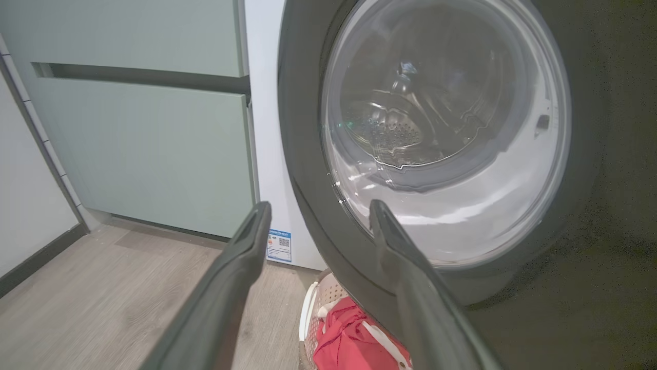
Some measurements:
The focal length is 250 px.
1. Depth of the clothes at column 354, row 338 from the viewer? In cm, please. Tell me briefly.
About 45.0 cm.
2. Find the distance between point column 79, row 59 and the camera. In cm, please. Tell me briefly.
I'd say 48.3 cm.
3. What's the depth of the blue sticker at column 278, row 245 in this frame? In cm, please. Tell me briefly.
Its depth is about 66.0 cm.
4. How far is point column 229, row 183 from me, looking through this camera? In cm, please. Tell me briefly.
Point column 229, row 183 sits about 57.8 cm away.
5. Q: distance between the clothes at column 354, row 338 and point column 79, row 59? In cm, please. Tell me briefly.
Roughly 75.8 cm.
